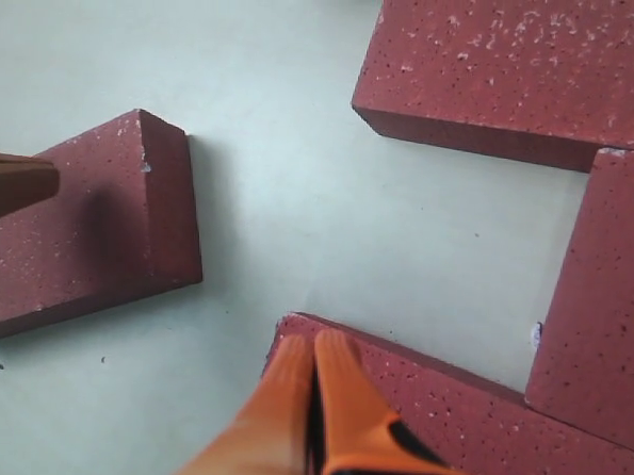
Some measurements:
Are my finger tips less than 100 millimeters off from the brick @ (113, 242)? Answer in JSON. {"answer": false}
